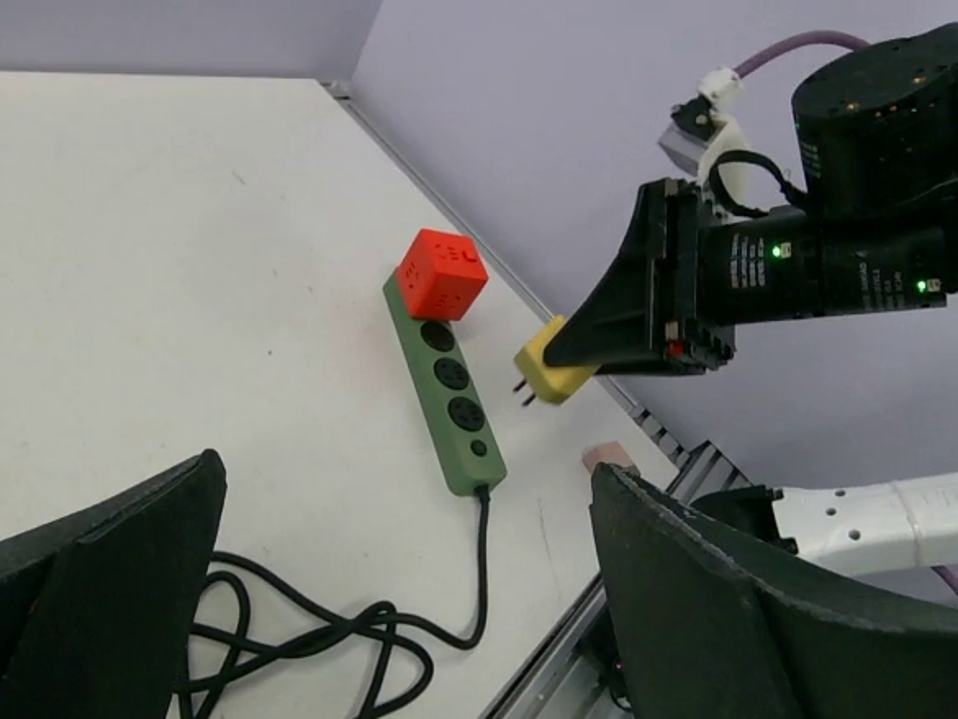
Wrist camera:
How much more must the gripper move forward for its fingers to be level with the red cube socket?
=> 14 inches
Tool tip moves 20 inches along its heading. Still short of the yellow plug afterwards? Answer yes or no.
=> No
How far must I translate sideways so my jaws align with the yellow plug?
=> 3 inches right
